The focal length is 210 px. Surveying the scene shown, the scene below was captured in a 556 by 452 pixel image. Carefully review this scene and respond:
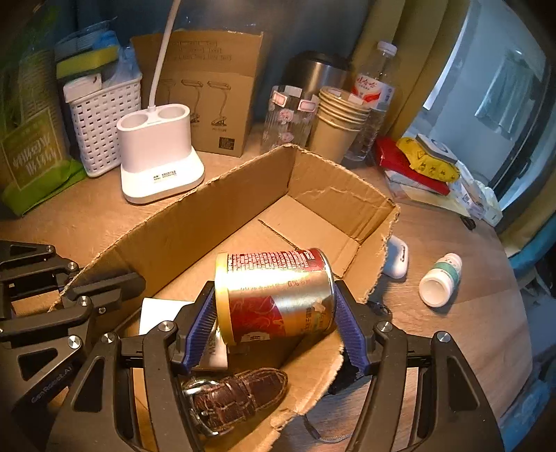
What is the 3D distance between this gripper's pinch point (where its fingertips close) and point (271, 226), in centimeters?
9.8

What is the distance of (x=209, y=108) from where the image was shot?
23.6 cm

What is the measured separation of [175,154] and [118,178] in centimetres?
8.7

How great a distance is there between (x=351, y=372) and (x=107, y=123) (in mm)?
357

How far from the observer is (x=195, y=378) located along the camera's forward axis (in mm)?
110

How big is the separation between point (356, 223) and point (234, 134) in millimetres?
194

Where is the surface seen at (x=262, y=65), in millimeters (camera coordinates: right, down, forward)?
(-17, -230, 239)

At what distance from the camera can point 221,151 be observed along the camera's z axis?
0.287 metres

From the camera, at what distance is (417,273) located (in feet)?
0.735

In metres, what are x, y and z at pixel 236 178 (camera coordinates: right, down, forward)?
(-0.031, -0.040, 0.169)

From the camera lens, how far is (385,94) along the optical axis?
0.847 feet

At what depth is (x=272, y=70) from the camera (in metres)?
0.289

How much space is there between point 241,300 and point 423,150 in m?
0.393

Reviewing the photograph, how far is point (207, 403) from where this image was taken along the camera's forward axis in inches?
2.48

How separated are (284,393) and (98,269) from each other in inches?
4.87

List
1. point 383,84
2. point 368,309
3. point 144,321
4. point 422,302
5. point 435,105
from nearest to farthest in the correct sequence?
point 368,309 → point 144,321 → point 422,302 → point 383,84 → point 435,105

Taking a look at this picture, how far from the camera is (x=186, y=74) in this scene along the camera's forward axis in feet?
0.642

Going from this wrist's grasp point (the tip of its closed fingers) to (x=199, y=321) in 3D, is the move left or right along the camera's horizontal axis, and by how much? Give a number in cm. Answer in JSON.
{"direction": "left", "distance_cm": 3.4}

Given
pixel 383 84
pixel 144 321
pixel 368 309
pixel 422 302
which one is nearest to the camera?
pixel 368 309

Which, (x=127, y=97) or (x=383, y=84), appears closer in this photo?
(x=127, y=97)

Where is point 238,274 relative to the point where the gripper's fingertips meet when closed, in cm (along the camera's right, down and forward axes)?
(-1.9, -1.3, -2.5)

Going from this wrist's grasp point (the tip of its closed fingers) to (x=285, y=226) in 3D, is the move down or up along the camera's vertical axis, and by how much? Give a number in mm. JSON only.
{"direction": "up", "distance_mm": 38}

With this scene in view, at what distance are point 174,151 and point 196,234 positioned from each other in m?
0.134

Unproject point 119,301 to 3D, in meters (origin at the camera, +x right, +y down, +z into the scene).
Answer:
(-0.095, 0.045, 0.100)

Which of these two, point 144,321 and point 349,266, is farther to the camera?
point 349,266

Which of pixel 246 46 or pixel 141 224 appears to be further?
pixel 246 46

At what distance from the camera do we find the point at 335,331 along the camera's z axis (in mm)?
109
